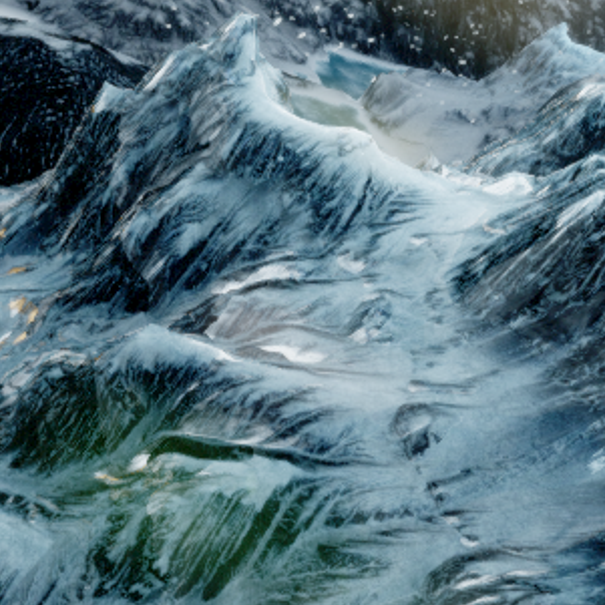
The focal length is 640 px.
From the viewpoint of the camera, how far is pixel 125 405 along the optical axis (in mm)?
2671

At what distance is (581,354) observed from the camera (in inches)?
91.2

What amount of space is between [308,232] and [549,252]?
4.18 ft

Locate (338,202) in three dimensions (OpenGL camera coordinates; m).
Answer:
(0.20, 0.54, -3.33)

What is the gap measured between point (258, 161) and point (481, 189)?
1.23m

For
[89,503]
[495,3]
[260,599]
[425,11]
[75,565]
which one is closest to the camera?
[260,599]

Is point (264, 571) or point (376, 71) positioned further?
point (376, 71)

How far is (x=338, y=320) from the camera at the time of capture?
2917 mm

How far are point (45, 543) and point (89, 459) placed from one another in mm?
371

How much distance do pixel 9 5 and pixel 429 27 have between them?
11.9m

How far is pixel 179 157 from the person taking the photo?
12.3ft

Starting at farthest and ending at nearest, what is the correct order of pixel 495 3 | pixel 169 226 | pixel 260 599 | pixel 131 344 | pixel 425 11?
pixel 495 3, pixel 425 11, pixel 169 226, pixel 131 344, pixel 260 599

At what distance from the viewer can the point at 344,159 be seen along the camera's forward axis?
11.2ft

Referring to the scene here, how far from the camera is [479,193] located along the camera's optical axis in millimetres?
3388

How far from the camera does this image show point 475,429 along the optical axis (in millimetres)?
2296

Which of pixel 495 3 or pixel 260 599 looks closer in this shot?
pixel 260 599

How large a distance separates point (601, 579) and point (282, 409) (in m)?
1.22

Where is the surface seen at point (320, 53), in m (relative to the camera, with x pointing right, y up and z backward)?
(0.46, 6.18, -15.20)

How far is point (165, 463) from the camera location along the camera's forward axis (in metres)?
2.45

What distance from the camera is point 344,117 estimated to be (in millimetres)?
13242

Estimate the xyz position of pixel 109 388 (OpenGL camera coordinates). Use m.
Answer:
(-0.76, -0.32, -2.65)

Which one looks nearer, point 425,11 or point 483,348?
point 483,348

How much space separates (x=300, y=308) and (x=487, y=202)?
1150 mm
